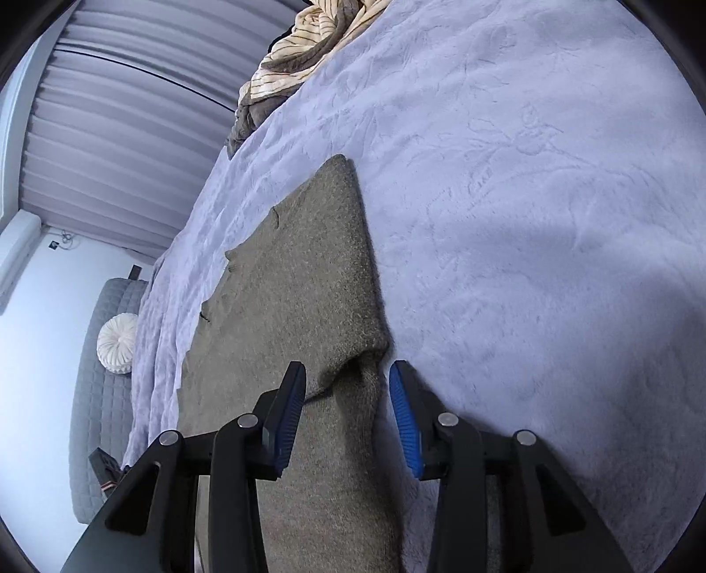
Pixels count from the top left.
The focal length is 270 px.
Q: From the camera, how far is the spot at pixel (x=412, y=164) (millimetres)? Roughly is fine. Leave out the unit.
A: 135
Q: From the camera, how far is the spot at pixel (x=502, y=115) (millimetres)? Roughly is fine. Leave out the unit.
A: 90
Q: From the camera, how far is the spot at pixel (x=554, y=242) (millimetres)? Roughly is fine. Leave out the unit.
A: 68
